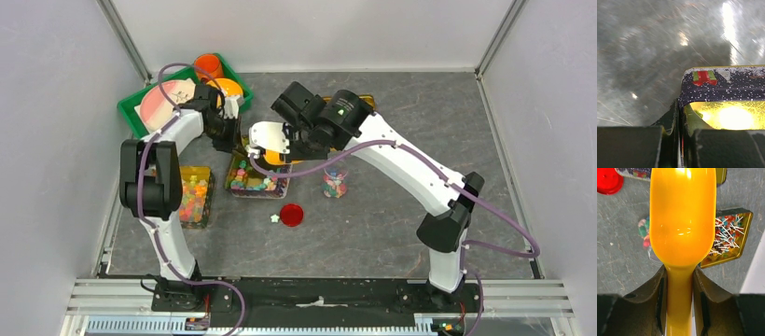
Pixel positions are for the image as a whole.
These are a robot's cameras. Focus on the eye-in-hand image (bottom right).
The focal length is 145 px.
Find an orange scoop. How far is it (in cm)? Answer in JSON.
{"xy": [682, 213], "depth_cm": 11.5}
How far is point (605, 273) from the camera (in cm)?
39.1
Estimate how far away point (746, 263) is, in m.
0.648
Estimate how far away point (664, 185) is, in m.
0.113
